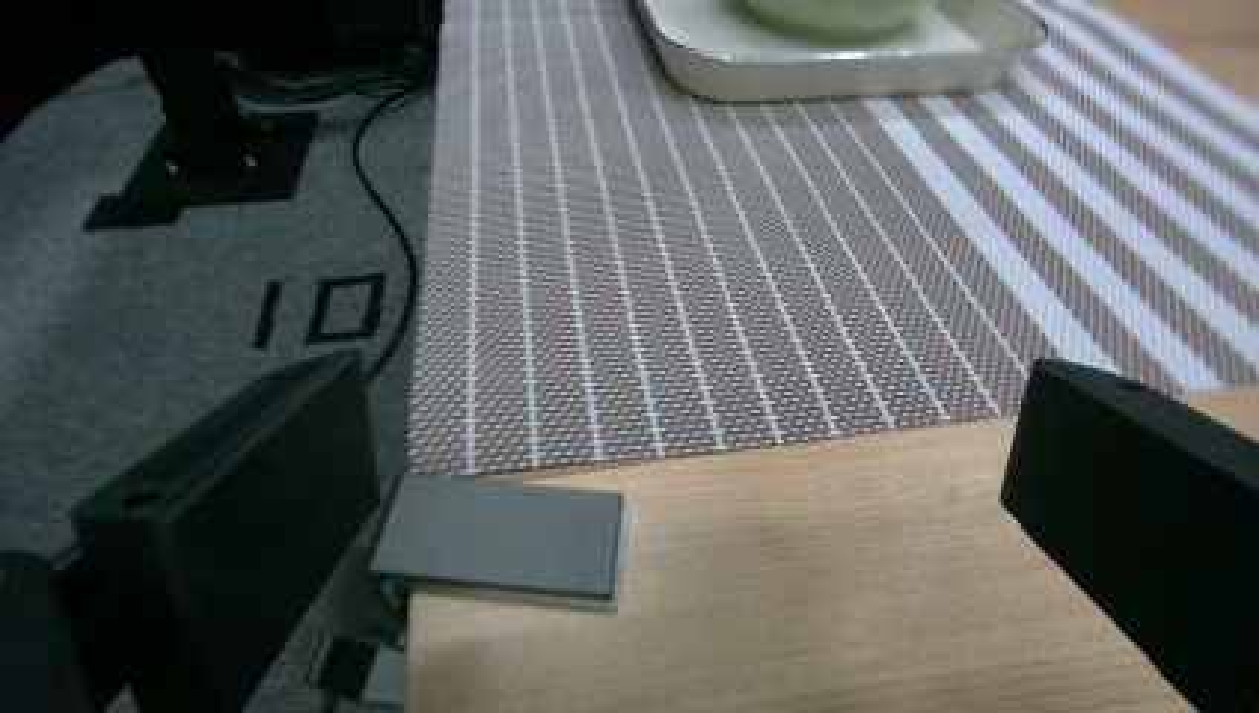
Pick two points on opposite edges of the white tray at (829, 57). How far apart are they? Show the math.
Physical span ~ 13.4 cm
Edge pixels: (657, 50), (1031, 50)
Apparent span = 1031 - 657 = 374 px
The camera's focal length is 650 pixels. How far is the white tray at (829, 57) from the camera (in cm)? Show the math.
Distance from the camera = focal length * physical span / apparent span = 650 * 13.4 / 374 = 23.3 cm
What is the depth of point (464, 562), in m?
0.12
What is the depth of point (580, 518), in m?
0.12
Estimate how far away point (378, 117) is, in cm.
141.2
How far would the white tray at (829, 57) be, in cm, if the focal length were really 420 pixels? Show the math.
Distance from the camera = focal length * physical span / apparent span = 420 * 13.4 / 374 = 15.0 cm
